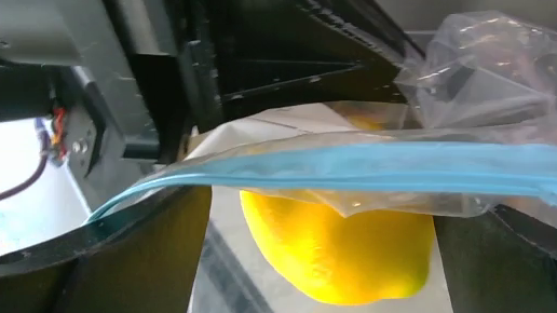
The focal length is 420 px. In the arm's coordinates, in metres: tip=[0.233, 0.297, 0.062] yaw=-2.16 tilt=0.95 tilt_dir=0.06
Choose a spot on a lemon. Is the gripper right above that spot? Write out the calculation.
Lemon: pixel (336, 253)
Where the gripper would land: (393, 153)
Error right in the image ≈ 0.013 m (measured parallel to the ground, though from here the point appears left of the landing spot)
Error up in the image ≈ -0.021 m
Image right, in the arm's axes = (cos(yaw), sin(yaw)) = (cos(-2.16), sin(-2.16)) = (-0.556, -0.831)
Image up, in the arm's axes = (-sin(yaw), cos(yaw)) = (0.831, -0.556)
Move = error right * image right + error up * image up = 0.013 * (-0.556, -0.831) + (-0.021) * (0.831, -0.556) = (-0.025, 0.001) m
Target = tip + move = (0.233, 0.297) + (-0.025, 0.001) = (0.208, 0.298) m
Distance to move = sqrt((-0.025)^2 + 0.001^2) = 0.025 m
Lined up (within 0.02 m)? 0.025 >= 0.02, so no
